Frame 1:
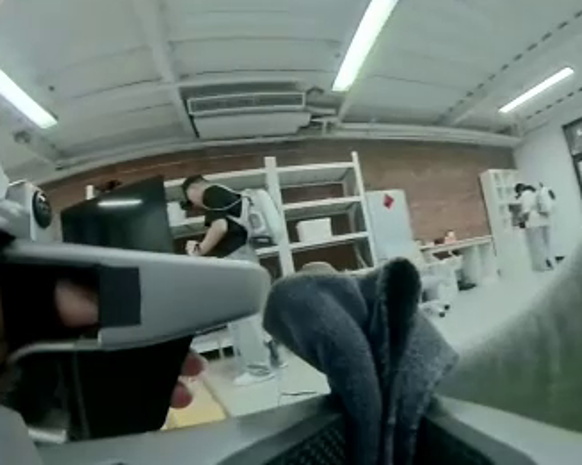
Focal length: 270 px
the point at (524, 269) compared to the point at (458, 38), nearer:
point at (458, 38)
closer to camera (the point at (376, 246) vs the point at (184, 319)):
point at (184, 319)
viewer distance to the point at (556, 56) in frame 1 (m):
2.00
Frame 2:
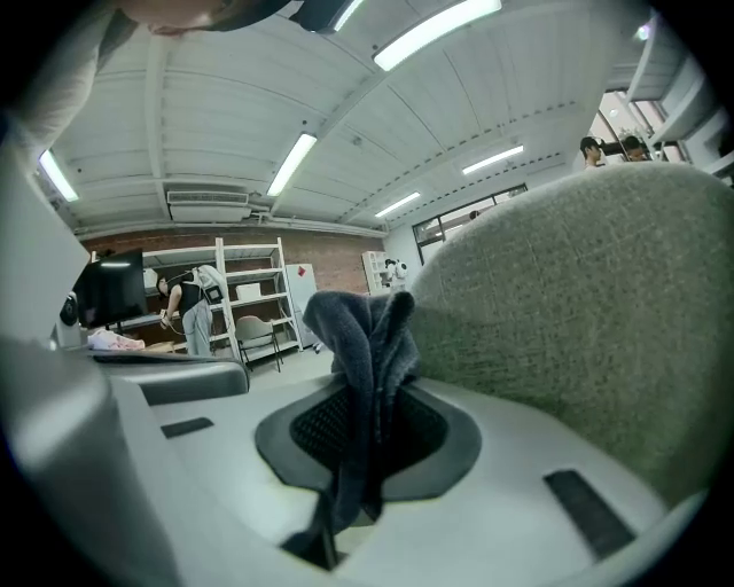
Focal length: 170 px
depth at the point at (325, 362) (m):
2.05
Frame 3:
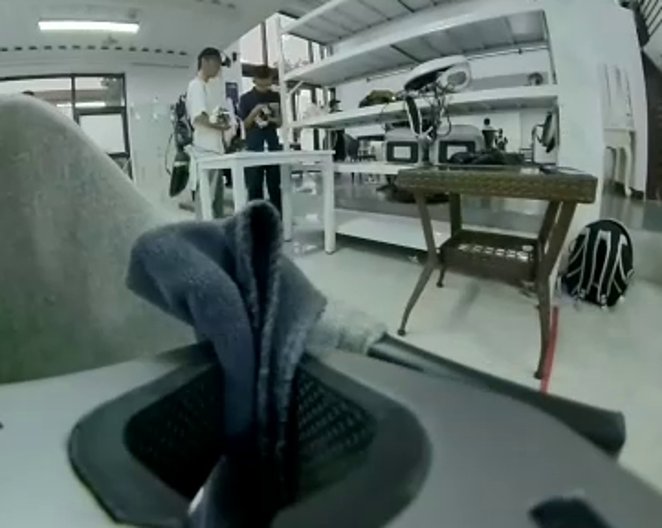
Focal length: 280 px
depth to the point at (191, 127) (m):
1.77
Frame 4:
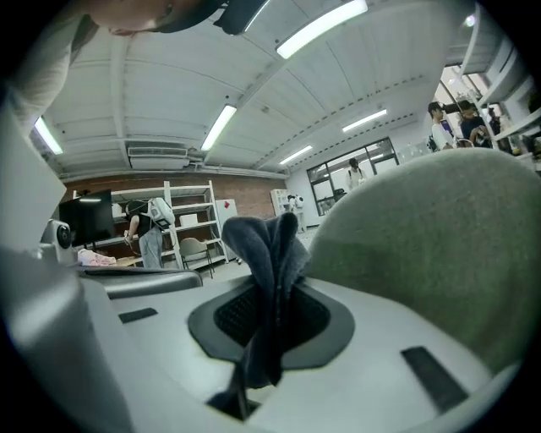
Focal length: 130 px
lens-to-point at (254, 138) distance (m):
3.00
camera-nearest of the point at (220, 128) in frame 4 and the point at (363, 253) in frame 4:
point at (363, 253) in frame 4
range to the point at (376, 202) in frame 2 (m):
3.71
